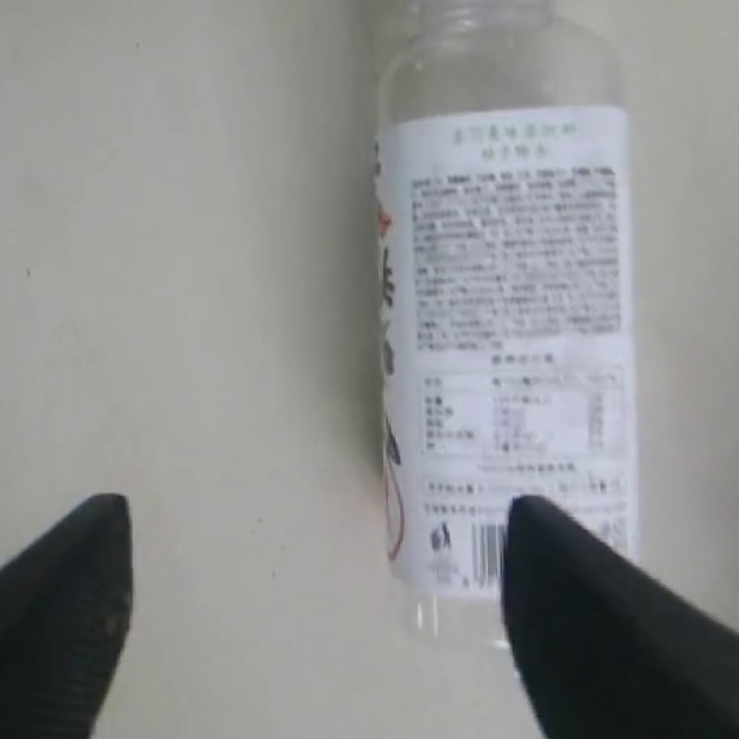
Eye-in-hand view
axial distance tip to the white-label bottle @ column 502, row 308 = 73 mm
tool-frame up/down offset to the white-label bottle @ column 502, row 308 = up 16 mm
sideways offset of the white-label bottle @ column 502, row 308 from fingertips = right 45 mm
